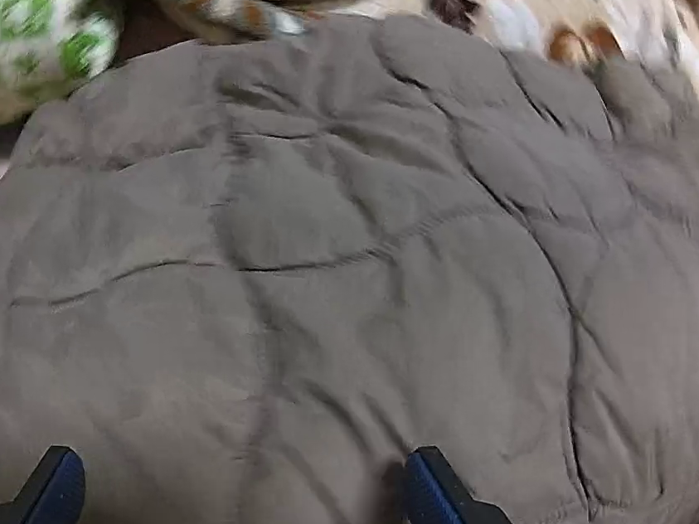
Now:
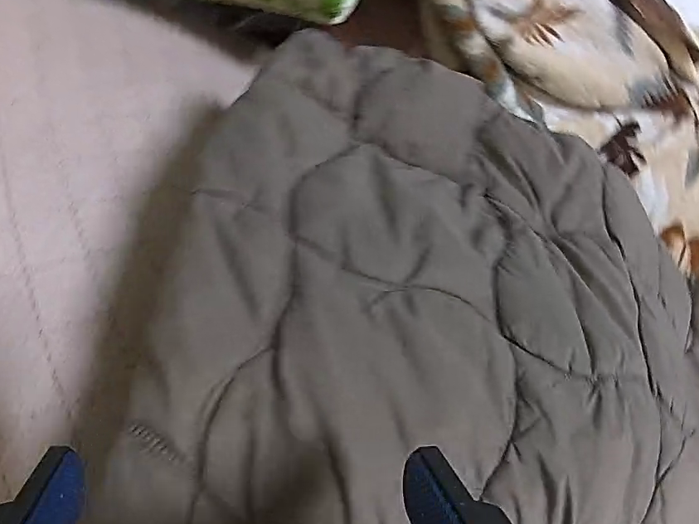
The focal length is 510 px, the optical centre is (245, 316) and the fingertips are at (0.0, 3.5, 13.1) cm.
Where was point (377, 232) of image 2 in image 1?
[68, 253]
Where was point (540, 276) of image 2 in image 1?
[278, 182]
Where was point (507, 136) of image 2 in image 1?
[242, 67]
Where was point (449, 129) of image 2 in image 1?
[164, 107]
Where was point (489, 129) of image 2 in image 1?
[225, 74]
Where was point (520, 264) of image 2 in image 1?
[248, 186]
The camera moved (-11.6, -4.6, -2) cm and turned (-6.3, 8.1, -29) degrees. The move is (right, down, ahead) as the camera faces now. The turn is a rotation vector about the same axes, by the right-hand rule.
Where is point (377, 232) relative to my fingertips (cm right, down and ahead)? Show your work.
In image 1: (68, 253)
Lens distortion: small
With the camera's turn undone = (68, 253) rotated by (6.3, -8.1, 29) degrees = (52, 88)
Shift in x = 52 - 377 = -325 px
Pixels from centre = 52 - 245 = -193 px
Depth = (focal length * move right - pixels from centre * move ahead) / shift = (510 * (-11.6) - (-193) * (-2)) / (-325) = (-5916 - 386) / (-325) = -6302 / (-325) = 19.4 cm
Right of the camera: about 5.2 cm
Down from the camera: about -3.3 cm
Offset = (right, down, depth) - fingertips = (5.2, -3.3, 19.4) - (0.0, 3.5, 13.1) = (5.2, -6.8, 6.3) cm
Would the fingertips close on that exact spot? no
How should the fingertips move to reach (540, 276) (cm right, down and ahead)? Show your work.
In image 1: (278, 182)
Lens distortion: too large to triangulate
Depth: about 20.4 cm
Right of the camera: about 13.4 cm
Down from the camera: about -1.8 cm
Offset = (right, down, depth) - fingertips = (13.4, -1.8, 20.4) - (0.0, 3.5, 13.1) = (13.4, -5.3, 7.3) cm
Would the fingertips close on that exact spot? no
